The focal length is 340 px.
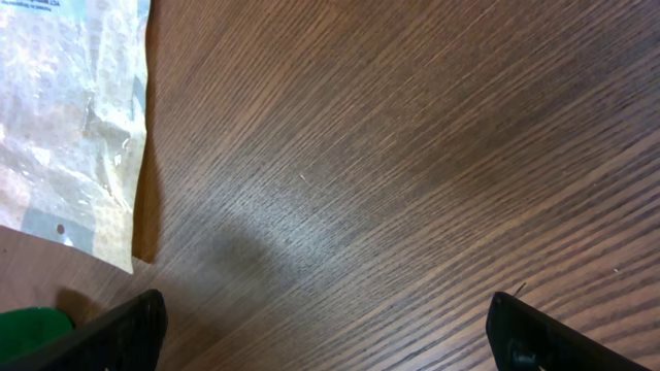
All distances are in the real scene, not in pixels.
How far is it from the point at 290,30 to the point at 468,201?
121 mm

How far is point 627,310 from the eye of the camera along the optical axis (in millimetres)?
132

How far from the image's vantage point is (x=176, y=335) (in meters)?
0.243

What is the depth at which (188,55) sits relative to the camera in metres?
0.199

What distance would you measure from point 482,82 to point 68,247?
13.07 inches

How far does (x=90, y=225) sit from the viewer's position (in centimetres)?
26.3

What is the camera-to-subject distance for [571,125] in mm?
130

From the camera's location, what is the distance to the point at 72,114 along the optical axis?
249 mm

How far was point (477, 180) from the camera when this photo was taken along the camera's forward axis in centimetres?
14.7

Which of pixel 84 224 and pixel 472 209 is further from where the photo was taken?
pixel 84 224

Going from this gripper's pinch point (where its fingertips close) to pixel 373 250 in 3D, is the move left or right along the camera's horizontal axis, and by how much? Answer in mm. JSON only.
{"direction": "right", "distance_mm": 24}

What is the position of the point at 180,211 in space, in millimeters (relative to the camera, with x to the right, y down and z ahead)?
(-97, 18, 221)

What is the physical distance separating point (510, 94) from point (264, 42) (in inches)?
4.82

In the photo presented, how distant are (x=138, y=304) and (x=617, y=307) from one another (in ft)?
0.565

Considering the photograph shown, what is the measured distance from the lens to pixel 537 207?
139 millimetres

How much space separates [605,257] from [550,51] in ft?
0.278

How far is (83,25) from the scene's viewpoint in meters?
0.222

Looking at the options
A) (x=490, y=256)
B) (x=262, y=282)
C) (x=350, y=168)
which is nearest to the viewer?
(x=490, y=256)

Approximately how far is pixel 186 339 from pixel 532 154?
0.808 ft

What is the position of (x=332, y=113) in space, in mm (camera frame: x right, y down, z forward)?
(3, -36, 169)

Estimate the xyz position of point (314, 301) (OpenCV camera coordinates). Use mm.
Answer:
(-7, 67, 190)

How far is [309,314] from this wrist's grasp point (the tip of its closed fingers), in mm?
107

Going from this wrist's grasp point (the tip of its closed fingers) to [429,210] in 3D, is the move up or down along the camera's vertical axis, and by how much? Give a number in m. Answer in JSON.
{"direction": "up", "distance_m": 0.023}

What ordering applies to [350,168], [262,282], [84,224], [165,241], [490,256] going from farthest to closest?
1. [84,224]
2. [165,241]
3. [262,282]
4. [350,168]
5. [490,256]

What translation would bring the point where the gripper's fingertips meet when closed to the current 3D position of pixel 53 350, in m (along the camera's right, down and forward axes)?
(-0.050, -0.005, -0.034)

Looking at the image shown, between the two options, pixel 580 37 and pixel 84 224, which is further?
pixel 84 224

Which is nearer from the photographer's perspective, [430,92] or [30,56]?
[430,92]
